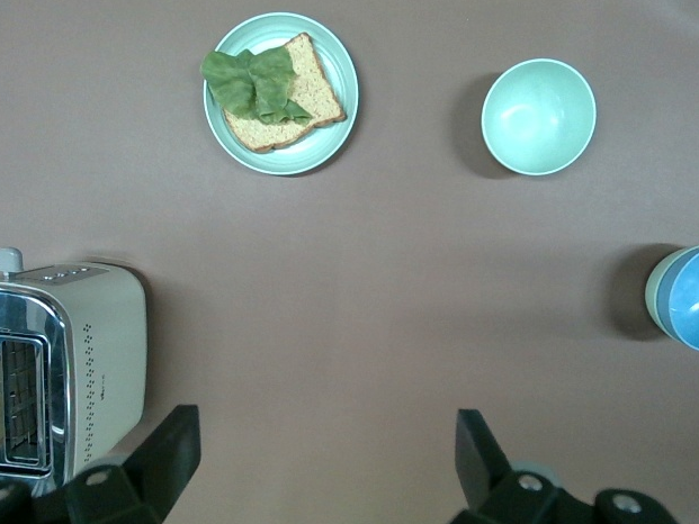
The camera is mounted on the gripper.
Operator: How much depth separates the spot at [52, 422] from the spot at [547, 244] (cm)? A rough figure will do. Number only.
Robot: 11
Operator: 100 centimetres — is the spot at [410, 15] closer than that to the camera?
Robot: yes
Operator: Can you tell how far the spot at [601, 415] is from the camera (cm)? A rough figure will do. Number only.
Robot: 61
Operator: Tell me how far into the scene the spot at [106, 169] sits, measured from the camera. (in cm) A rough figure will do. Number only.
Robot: 61
